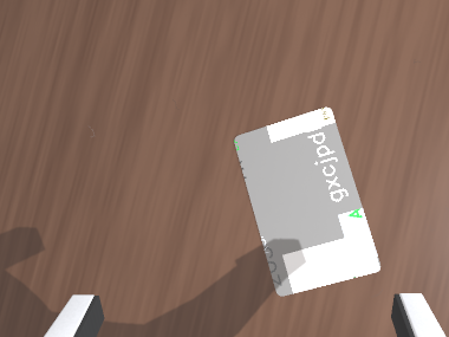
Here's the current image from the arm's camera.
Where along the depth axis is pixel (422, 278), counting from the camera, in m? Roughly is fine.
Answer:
0.20 m
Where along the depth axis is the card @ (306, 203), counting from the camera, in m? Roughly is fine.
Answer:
0.22 m
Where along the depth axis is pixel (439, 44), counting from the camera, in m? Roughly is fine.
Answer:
0.20 m
